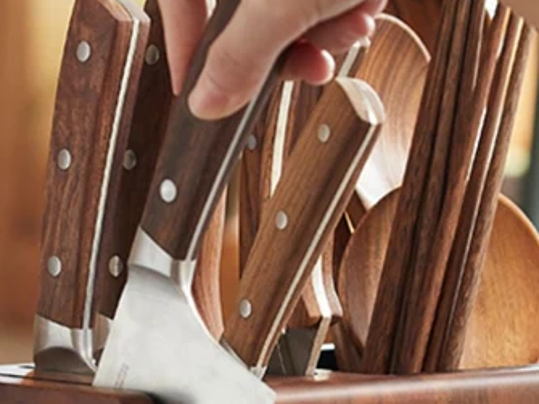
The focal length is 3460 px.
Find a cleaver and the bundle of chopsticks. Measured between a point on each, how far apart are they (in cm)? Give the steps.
Cleaver: pixel (76, 295), depth ≈ 120.4 cm
Bundle of chopsticks: pixel (419, 205), depth ≈ 122.5 cm
Gap in the image plane ≈ 12.4 cm
Depth gap = 122.5 - 120.4 = 2.1 cm
Distance = √(gap in the image plane² + depth gap²) = √(12.4² + 2.1²) = 12.6 cm
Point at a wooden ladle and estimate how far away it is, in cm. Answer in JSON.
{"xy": [496, 295], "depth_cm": 127.1}
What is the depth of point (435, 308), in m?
1.23
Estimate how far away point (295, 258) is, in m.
1.15
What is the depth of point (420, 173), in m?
1.22
